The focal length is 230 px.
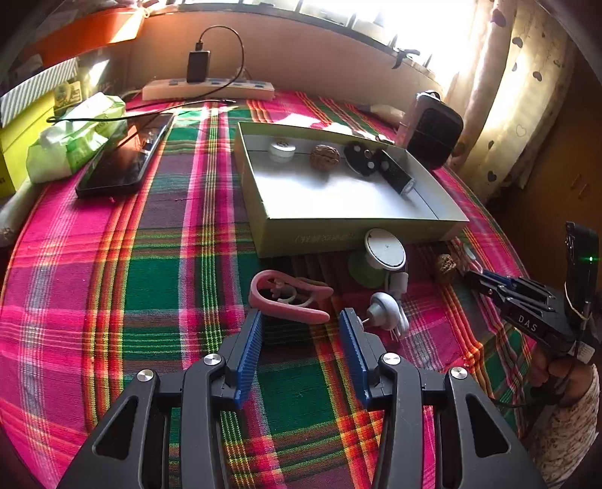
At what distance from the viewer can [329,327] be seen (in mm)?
140

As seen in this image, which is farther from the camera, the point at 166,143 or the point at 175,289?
the point at 166,143

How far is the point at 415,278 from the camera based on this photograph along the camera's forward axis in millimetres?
187

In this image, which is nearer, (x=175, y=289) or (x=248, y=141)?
(x=175, y=289)

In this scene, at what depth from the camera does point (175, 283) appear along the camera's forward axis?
127mm

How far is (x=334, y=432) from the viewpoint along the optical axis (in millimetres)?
100

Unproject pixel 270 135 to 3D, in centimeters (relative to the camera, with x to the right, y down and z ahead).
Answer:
(-3.2, -12.9, 22.3)

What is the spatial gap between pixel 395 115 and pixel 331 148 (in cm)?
40.5

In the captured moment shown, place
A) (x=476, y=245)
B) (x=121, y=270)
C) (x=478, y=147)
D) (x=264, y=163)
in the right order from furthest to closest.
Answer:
(x=478, y=147)
(x=476, y=245)
(x=264, y=163)
(x=121, y=270)

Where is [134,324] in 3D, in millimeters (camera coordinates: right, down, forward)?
(-95, 39, 104)

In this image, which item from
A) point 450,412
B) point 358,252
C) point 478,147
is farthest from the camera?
point 478,147

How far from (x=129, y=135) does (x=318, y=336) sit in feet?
0.959

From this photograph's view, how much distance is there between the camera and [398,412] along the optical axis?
0.167 feet

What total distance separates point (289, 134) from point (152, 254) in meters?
0.184

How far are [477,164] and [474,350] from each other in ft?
3.022

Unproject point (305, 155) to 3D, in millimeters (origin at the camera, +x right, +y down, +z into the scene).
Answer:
(5, -116, 251)

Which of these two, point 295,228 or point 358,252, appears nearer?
point 295,228

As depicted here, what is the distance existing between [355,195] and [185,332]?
7.85 inches

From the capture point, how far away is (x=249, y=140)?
22.0cm

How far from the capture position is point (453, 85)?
409 mm

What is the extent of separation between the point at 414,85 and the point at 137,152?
28.92 inches

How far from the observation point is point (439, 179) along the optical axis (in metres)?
0.372

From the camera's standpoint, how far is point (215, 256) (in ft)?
0.480
